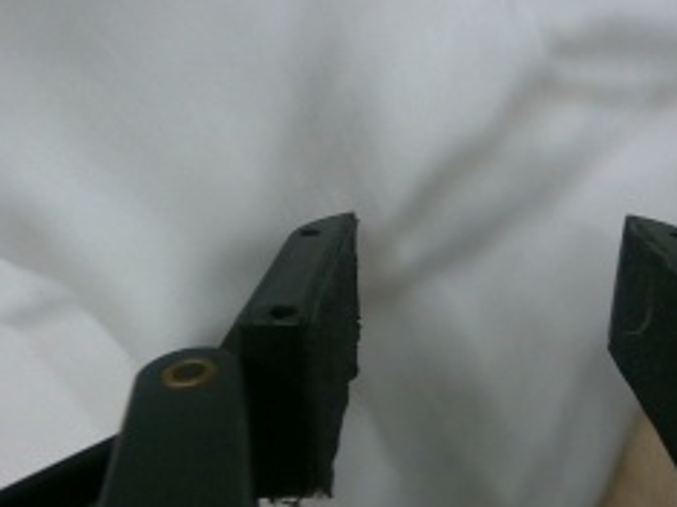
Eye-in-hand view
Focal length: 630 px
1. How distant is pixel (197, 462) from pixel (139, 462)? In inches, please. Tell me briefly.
From pixel (139, 462) to pixel (197, 462) it is 0.2 inches.
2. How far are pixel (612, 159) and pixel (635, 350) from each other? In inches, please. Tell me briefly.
The straight-line distance between pixel (612, 159) and pixel (635, 350) is 3.4 inches.
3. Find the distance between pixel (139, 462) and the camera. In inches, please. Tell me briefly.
Along the camera's viewing axis, pixel (139, 462) is 2.5 inches out.
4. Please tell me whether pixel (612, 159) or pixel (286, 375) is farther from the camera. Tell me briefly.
Ranking pixel (612, 159) and pixel (286, 375) by depth, the farther comes out as pixel (612, 159).
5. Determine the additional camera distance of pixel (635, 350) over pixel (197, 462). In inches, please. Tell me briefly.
The extra depth of pixel (635, 350) over pixel (197, 462) is 1.1 inches.
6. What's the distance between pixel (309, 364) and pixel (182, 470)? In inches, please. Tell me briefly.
A string stretched from pixel (309, 364) to pixel (182, 470) would measure 0.8 inches.
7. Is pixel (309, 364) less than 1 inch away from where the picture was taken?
no
